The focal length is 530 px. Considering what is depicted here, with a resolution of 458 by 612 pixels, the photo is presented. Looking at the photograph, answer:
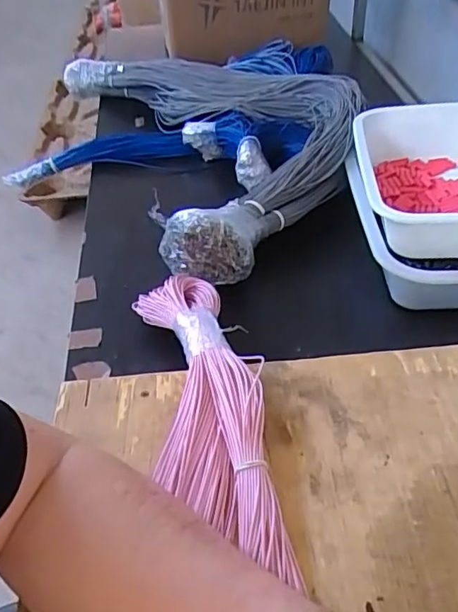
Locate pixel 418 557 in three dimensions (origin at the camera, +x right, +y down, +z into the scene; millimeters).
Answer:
(136, 181, 382)

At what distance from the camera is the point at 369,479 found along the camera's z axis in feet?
1.405

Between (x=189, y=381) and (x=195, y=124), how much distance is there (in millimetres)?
527

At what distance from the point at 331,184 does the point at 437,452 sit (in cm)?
41.7

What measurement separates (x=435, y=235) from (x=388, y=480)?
0.267m

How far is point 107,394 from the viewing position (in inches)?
19.93

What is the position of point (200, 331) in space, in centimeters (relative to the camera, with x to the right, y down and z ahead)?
(-2.8, 2.5, 52.6)

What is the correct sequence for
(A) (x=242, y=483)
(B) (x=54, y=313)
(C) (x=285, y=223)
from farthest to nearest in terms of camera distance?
(B) (x=54, y=313), (C) (x=285, y=223), (A) (x=242, y=483)

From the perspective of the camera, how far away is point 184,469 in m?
0.431

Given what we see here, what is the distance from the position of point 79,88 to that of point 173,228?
23.05 inches

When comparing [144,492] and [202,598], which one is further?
[144,492]

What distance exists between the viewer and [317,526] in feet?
1.328

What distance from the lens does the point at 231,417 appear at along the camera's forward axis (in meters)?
0.451

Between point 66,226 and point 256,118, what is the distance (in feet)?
3.606

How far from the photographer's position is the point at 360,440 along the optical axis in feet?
1.492

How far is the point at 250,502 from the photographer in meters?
0.398

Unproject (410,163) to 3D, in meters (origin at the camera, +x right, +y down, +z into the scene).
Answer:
(0.253, -0.199, 0.750)

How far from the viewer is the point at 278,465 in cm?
44.7

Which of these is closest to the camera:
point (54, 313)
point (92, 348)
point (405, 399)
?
point (405, 399)

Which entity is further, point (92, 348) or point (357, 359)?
point (92, 348)

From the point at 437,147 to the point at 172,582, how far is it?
2.370ft

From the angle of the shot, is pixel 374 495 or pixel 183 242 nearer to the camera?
pixel 374 495

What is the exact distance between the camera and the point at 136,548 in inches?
12.30
